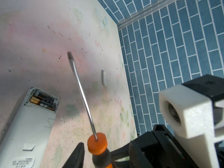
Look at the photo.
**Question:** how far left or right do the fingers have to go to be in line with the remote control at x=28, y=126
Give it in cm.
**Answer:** left by 10.9cm

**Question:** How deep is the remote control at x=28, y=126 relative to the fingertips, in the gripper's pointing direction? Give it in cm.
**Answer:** 4.5cm

